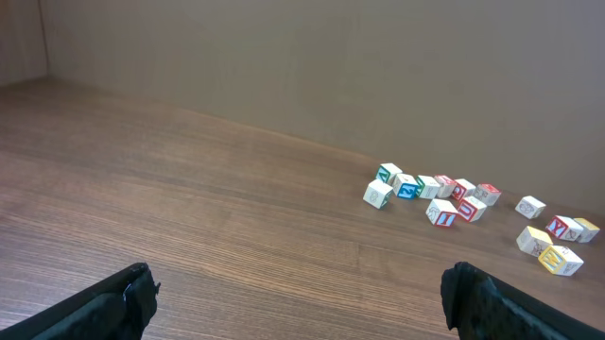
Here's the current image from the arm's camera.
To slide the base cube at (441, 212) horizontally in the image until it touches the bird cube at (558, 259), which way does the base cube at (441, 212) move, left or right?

right

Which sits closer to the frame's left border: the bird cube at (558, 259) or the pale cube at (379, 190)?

the pale cube

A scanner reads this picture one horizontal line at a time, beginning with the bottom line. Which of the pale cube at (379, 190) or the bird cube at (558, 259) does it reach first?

the bird cube

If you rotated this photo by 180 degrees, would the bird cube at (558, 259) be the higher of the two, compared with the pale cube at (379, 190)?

yes

